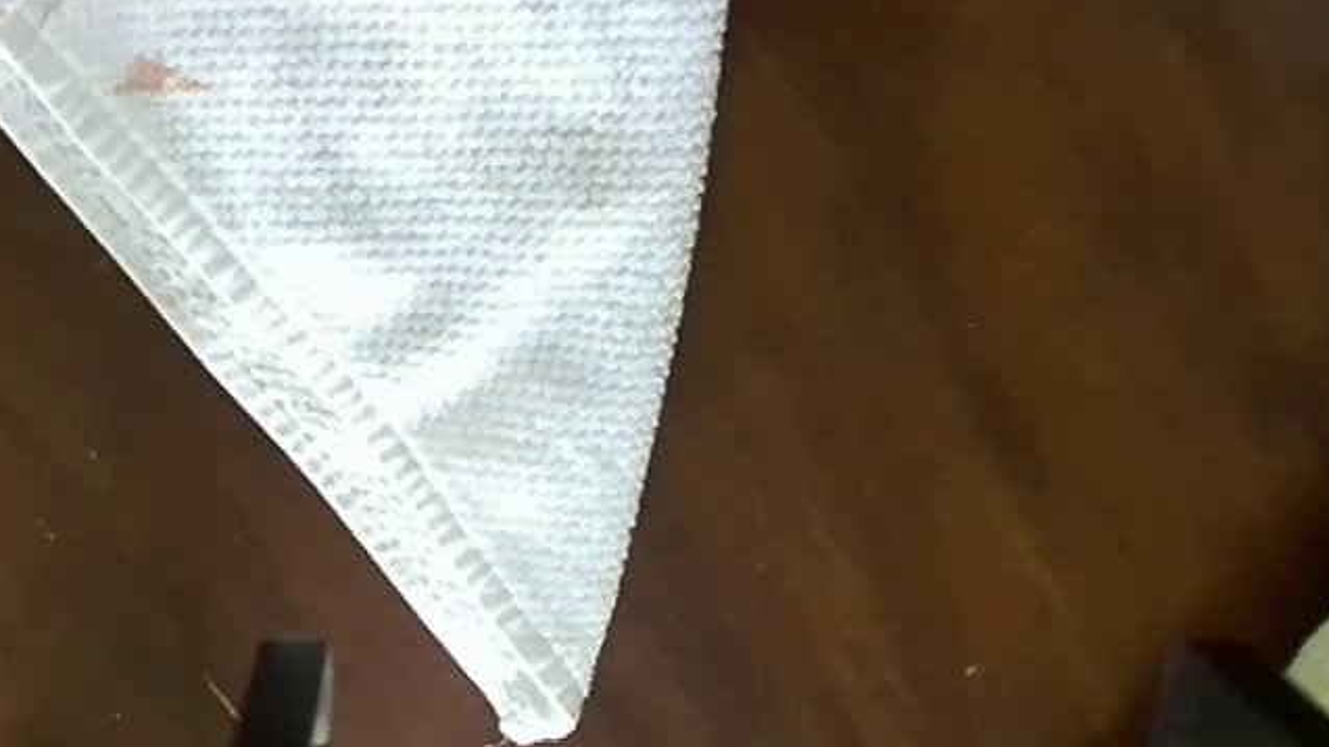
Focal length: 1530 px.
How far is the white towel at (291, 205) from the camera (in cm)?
41.9
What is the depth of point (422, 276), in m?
0.421
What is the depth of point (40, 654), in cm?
49.5
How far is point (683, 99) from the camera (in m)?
0.388
